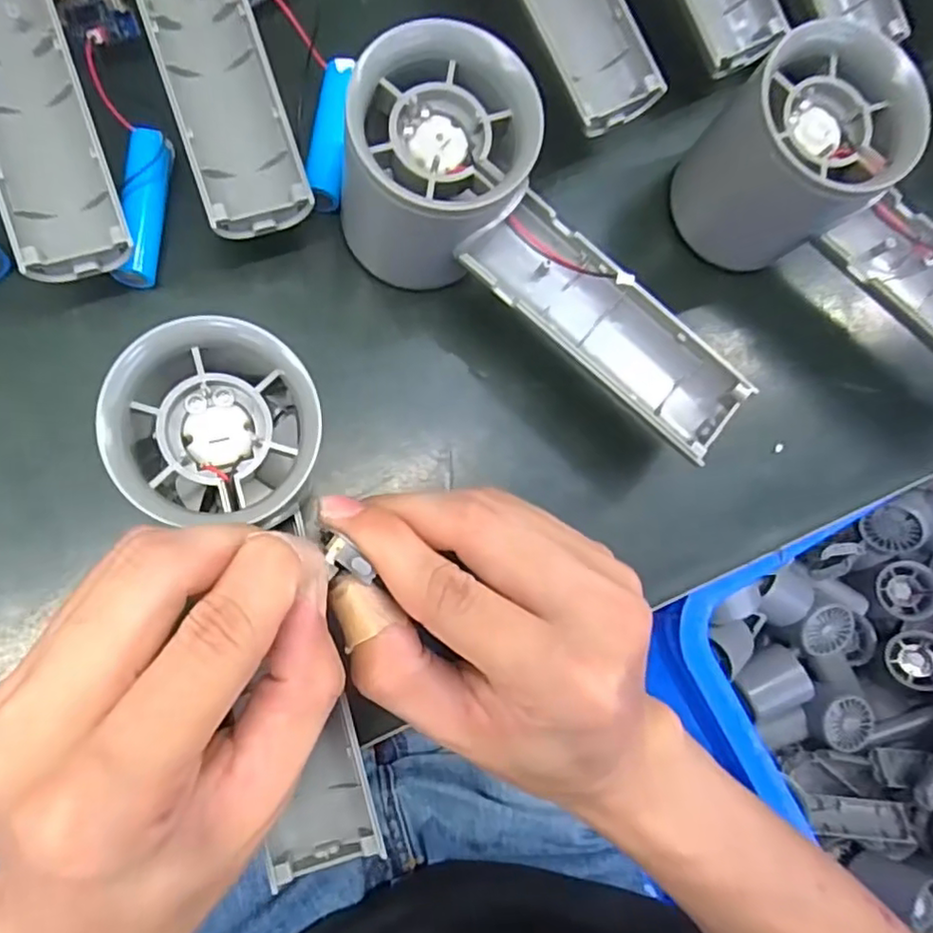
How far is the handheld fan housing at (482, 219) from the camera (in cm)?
21.3
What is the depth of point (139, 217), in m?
0.213
